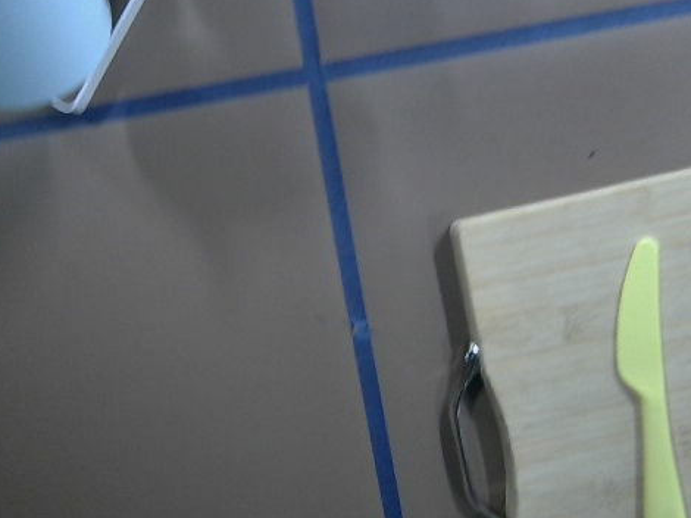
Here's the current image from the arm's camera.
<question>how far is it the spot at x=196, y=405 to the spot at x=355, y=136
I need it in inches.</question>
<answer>approximately 6.5 inches</answer>
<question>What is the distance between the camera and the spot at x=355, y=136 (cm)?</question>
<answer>approximately 35.9 centimetres</answer>
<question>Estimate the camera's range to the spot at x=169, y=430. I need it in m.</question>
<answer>approximately 0.363 metres</answer>
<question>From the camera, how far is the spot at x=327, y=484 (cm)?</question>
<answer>approximately 37.2 centimetres</answer>
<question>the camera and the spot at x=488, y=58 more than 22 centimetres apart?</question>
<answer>yes</answer>
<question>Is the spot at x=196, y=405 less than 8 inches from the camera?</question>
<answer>no</answer>
